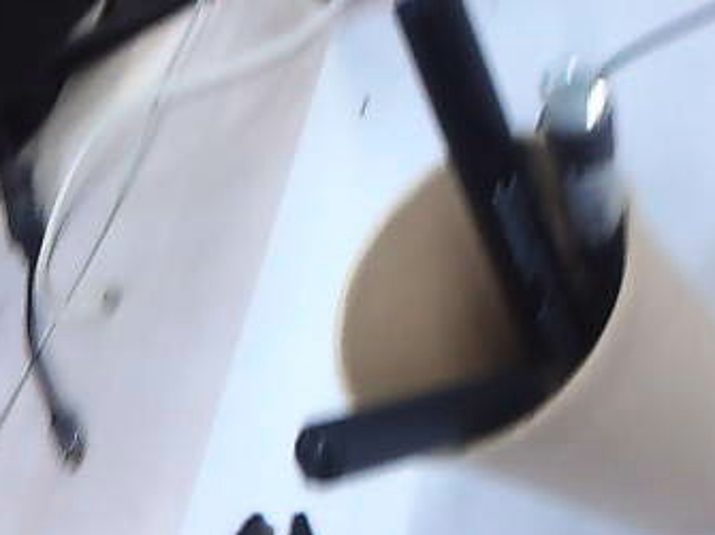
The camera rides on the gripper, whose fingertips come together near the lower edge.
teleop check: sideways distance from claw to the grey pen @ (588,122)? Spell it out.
Right forty-one millimetres

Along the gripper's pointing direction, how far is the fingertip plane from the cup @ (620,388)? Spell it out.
Sixty-six millimetres

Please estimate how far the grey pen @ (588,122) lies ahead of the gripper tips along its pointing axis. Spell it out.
Seventy-three millimetres

